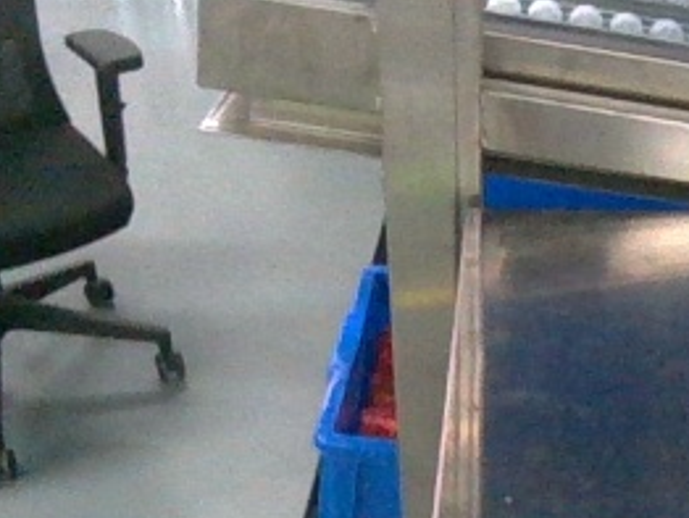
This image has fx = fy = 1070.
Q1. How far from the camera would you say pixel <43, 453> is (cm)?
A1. Approximately 185.3cm.

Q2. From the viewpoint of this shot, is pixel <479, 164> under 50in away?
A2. Yes.

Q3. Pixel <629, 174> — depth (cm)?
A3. Approximately 71.7cm.

